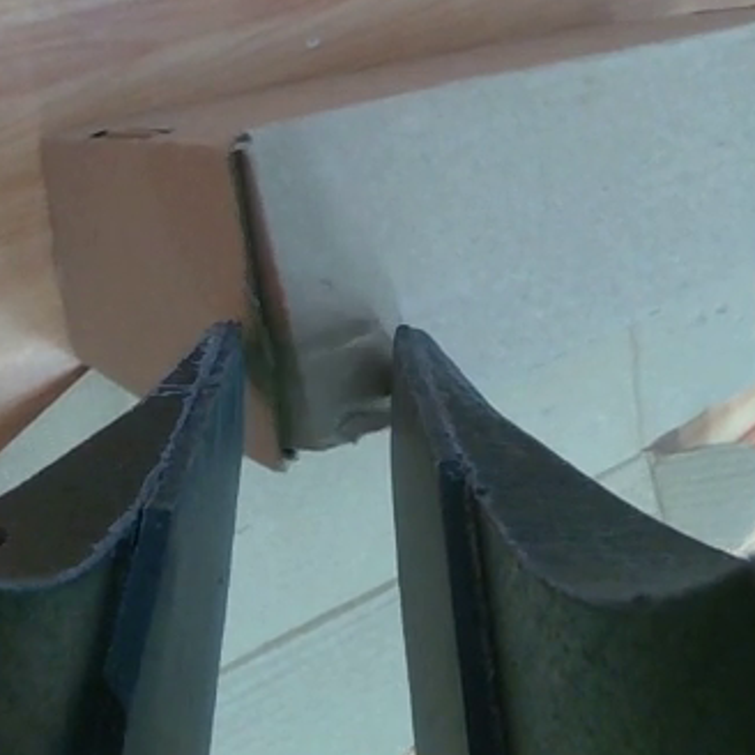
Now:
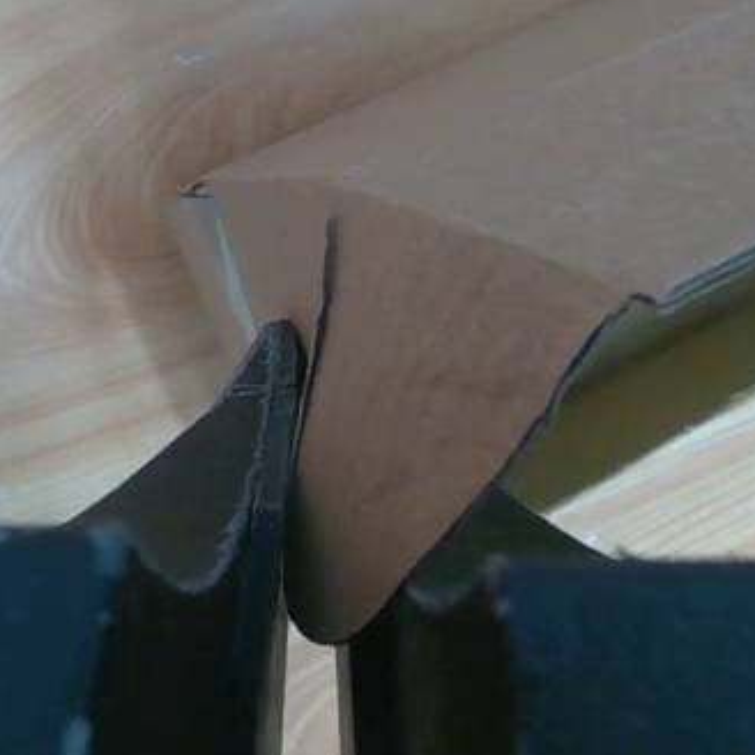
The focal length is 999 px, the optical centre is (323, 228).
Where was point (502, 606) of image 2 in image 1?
on the gripper
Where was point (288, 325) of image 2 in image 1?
on the gripper
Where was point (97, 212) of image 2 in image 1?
out of view
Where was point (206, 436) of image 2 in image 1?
on the gripper
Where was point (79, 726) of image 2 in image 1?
on the gripper
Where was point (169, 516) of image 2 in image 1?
on the gripper
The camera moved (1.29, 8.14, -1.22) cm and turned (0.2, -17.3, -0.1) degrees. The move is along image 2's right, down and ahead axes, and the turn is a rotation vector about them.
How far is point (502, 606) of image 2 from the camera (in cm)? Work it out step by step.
Match in image 1: it moves with the camera, so can't triangulate
Estimated depth ≈ 3.4 cm
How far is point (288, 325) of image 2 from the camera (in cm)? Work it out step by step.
Match in image 1: it moves with the camera, so can't triangulate
Estimated depth ≈ 14.1 cm
